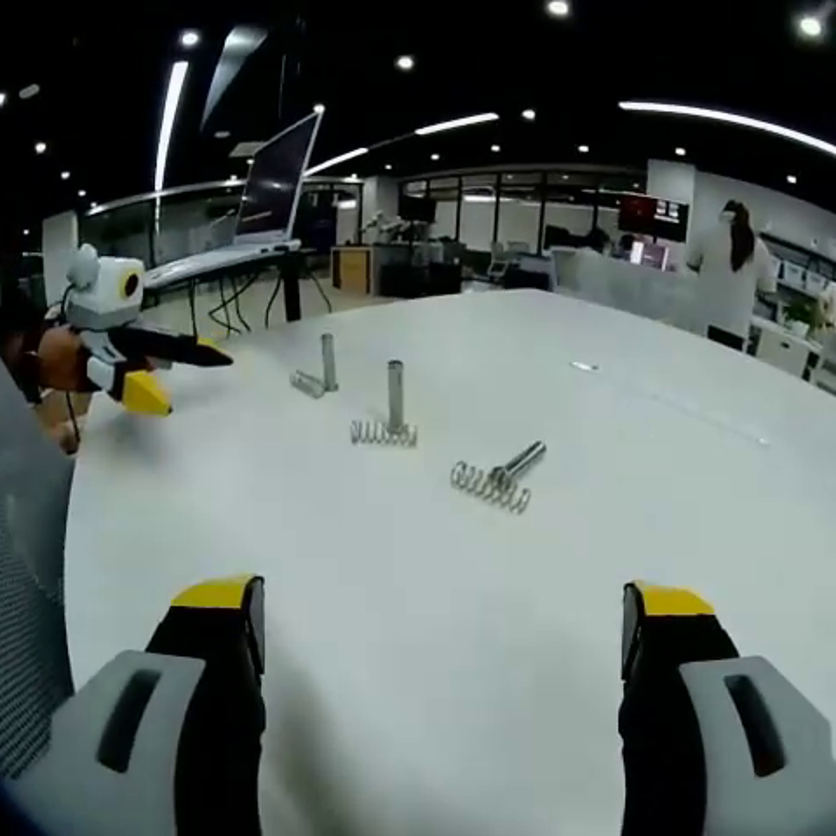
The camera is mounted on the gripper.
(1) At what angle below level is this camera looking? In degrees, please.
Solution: 28°
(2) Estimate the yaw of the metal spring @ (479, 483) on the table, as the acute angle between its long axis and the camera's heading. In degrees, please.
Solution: 51°
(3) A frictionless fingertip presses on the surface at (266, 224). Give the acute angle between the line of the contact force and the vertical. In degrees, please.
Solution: 78°
